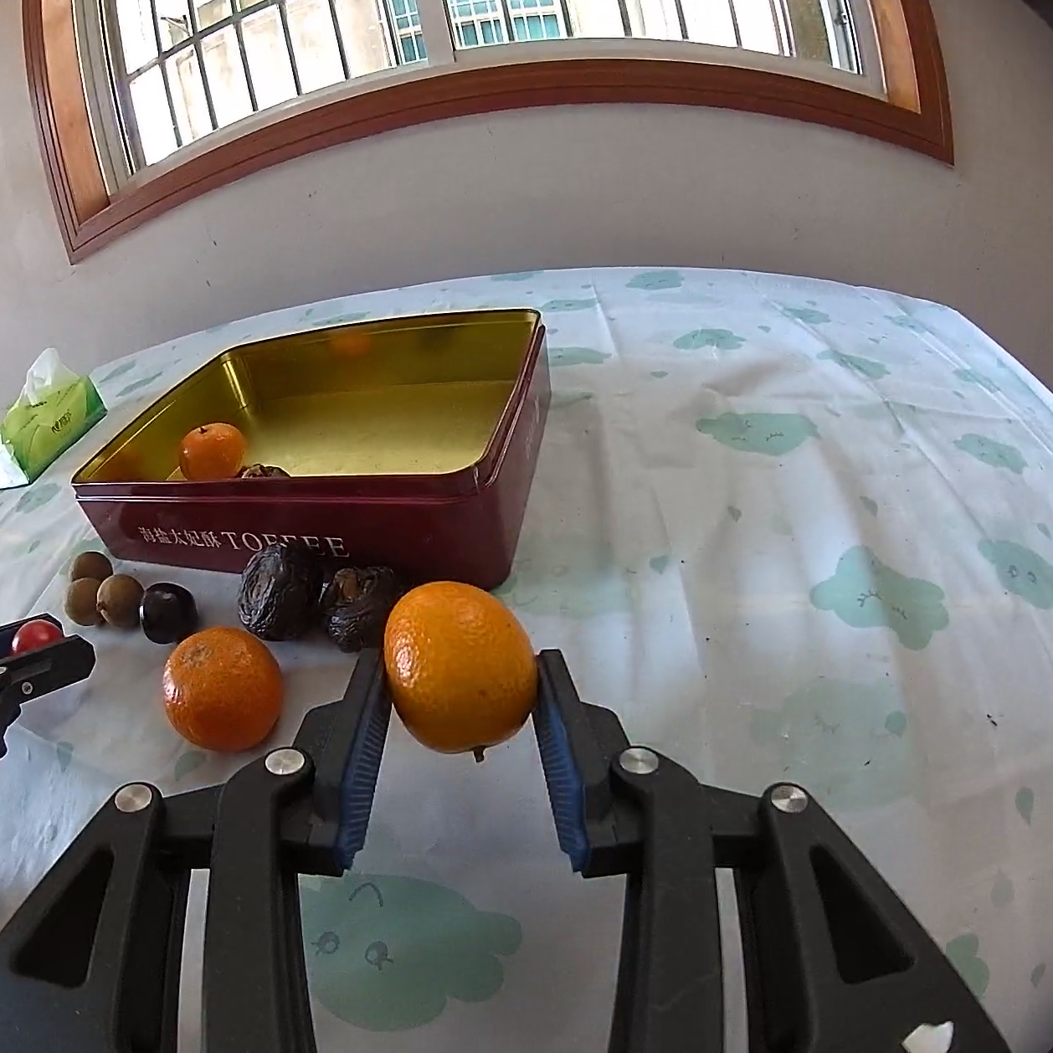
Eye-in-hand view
Input: Looking at the mandarin, would the red tin at column 314, row 543 have to come closer to the camera or go farther from it to end up there?
Output: closer
Input: Is the mandarin too big across to fit between gripper fingers set to 2 cm?
Output: yes
